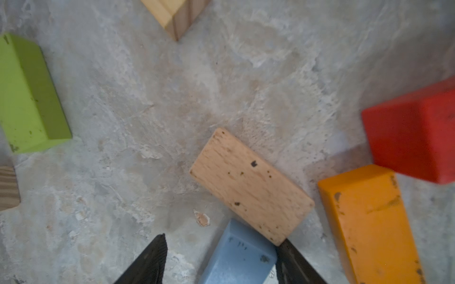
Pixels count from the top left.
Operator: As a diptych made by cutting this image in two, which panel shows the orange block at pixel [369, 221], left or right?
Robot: right
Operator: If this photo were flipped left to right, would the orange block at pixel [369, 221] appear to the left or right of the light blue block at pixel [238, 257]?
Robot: left
